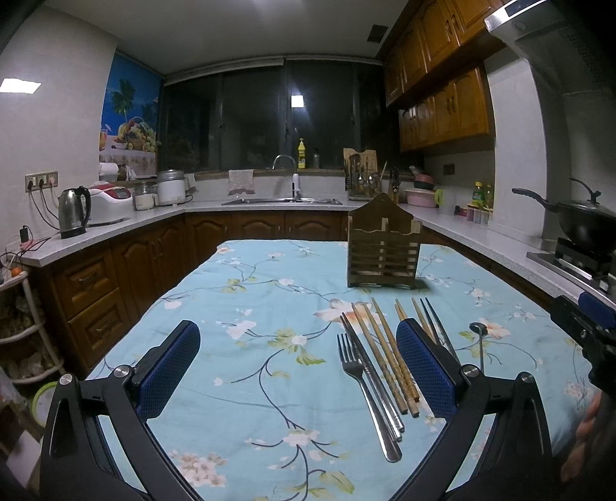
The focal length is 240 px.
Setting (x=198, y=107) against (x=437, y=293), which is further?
(x=198, y=107)

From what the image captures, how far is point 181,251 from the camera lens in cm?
152.6

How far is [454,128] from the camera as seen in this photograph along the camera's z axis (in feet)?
3.295

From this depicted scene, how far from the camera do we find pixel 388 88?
1.643m

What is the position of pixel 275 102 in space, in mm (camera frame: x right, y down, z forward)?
(-198, -1440, 1938)

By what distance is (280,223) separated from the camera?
1.514 metres

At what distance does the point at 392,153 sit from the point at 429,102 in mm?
757

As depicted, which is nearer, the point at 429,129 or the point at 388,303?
the point at 388,303

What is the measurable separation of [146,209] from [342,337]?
1.844 m

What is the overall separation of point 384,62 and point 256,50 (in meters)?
1.216

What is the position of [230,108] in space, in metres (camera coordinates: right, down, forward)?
(-0.653, -1.426, 1.973)

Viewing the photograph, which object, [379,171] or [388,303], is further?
[379,171]

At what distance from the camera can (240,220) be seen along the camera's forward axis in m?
1.521

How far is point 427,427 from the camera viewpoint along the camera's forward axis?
153 mm

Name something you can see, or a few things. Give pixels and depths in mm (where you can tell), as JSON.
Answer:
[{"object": "holder", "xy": [383, 247], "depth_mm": 438}, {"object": "fork", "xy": [364, 389], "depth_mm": 216}, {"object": "kettle", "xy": [73, 212]}, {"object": "sink", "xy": [281, 200]}, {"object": "white rack", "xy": [23, 328]}]

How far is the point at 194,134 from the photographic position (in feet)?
6.698

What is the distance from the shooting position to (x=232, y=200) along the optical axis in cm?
190.8

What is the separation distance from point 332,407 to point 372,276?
30.6 centimetres
